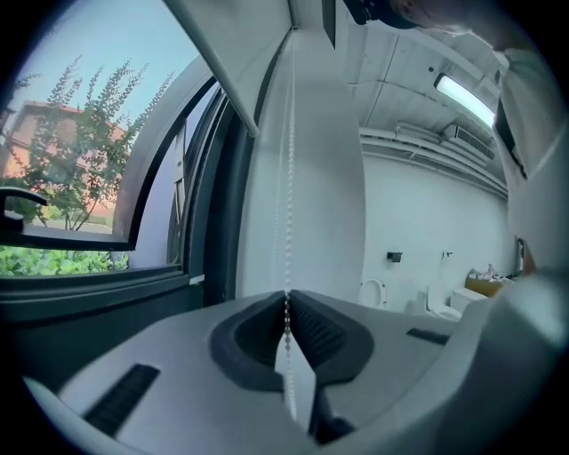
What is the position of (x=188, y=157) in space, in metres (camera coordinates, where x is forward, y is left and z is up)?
(0.234, 0.210, 0.149)

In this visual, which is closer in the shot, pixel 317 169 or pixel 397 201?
pixel 317 169

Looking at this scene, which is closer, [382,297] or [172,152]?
[172,152]

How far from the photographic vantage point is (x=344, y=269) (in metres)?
0.207

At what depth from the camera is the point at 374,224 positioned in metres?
1.635

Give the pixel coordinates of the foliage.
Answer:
(53, 260)

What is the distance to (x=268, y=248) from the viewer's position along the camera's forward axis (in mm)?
237

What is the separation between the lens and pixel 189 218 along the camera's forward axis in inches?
7.06

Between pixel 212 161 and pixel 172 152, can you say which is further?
pixel 172 152

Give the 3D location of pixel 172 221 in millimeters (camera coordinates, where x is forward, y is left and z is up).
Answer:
(224, 225, 10)

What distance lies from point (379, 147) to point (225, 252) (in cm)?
227.3

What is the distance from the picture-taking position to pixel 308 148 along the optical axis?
0.790ft

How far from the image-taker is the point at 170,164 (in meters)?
0.237

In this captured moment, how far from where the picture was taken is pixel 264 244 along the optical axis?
0.787 ft

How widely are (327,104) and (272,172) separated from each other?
0.222 m

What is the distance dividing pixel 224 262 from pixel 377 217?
1989 millimetres

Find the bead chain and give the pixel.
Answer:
[289,222]

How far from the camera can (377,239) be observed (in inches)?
63.36

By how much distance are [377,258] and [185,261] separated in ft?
6.630
